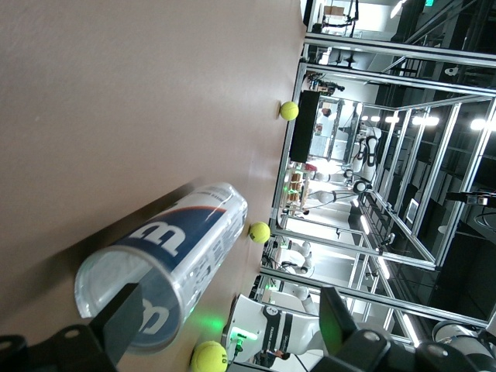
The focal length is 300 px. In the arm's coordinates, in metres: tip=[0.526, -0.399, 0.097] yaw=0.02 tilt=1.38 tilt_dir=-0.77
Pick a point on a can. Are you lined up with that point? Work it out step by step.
Can: at (174, 253)
Where the gripper would land if lowered straight down: (68, 260)
Error right in the image ≈ 0.027 m
Error up in the image ≈ -0.014 m (as if seen from straight overhead; perspective puts the point's pixel above the landing spot)
Image right, in the arm's axes = (cos(yaw), sin(yaw)) = (cos(0.02), sin(0.02)) = (1.000, 0.020)
Image up, in the arm's axes = (-sin(yaw), cos(yaw)) = (-0.020, 1.000)
Move = error right × image right + error up × image up = 0.027 × (1.000, 0.020) + (-0.014) × (-0.020, 1.000) = (0.027, -0.013) m
New position = tip + move = (0.526, -0.399) + (0.027, -0.013) = (0.553, -0.412) m
Distance to move = √(0.027² + (-0.013)²) = 0.030 m
Lined up (within 0.02 m)? 0.030 ≥ 0.02, so no
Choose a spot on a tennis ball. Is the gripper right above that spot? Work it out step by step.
Tennis ball: at (209, 358)
Where the gripper would land if lowered straight down: (68, 260)
Error right in the image ≈ 0.038 m
Error up in the image ≈ -0.428 m
Image right, in the arm's axes = (cos(yaw), sin(yaw)) = (cos(0.02), sin(0.02)) = (1.000, 0.020)
Image up, in the arm's axes = (-sin(yaw), cos(yaw)) = (-0.020, 1.000)
Move = error right × image right + error up × image up = 0.038 × (1.000, 0.020) + (-0.428) × (-0.020, 1.000) = (0.047, -0.427) m
New position = tip + move = (0.526, -0.399) + (0.047, -0.427) = (0.573, -0.826) m
Distance to move = √(0.047² + (-0.427)²) = 0.430 m
Lined up (within 0.02 m)? 0.430 ≥ 0.02, so no
